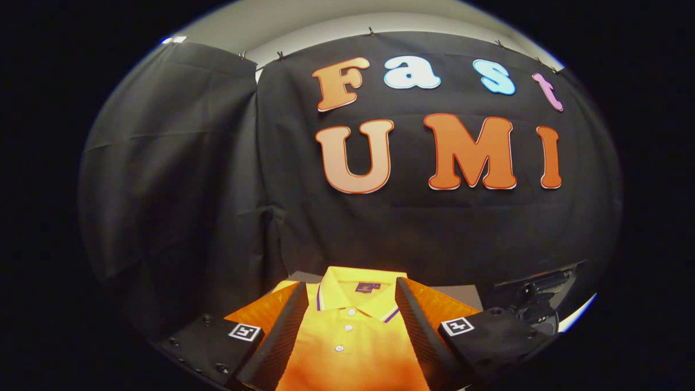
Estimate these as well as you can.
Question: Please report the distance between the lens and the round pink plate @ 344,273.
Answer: The camera can't see the round pink plate from here.

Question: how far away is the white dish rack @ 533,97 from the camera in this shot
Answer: I can't answer that: there isn't a white dish rack in the photo.

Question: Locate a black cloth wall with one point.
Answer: 379,234

